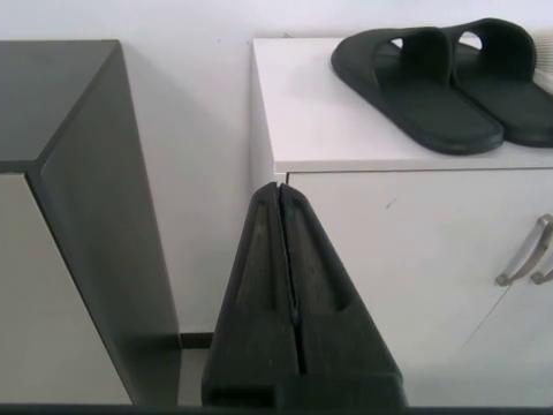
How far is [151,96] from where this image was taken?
1.666 feet

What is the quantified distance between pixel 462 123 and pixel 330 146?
0.09 m

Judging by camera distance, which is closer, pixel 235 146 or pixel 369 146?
pixel 369 146

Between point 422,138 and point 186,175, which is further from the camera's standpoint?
point 186,175

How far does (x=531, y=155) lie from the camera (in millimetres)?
274

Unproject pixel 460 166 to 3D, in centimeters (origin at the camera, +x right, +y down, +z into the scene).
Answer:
(12.8, -2.9, 27.3)

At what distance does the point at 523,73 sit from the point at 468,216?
0.462 feet

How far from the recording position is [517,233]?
0.33m

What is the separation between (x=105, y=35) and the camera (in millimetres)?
450

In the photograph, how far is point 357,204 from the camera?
11.61 inches

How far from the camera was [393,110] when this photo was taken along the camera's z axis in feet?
0.96

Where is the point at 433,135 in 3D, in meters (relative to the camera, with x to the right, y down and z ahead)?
(0.107, -0.049, 0.267)

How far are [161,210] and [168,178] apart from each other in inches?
2.96

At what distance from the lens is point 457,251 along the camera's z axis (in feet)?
1.12

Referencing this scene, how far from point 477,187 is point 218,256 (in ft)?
1.76

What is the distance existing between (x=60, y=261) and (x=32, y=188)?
0.255 feet

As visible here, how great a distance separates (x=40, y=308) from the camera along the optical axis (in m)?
0.35

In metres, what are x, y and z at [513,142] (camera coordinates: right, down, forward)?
(0.170, -0.047, 0.283)

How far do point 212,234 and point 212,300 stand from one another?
8.60 inches

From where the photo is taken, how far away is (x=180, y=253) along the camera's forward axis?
72.5cm
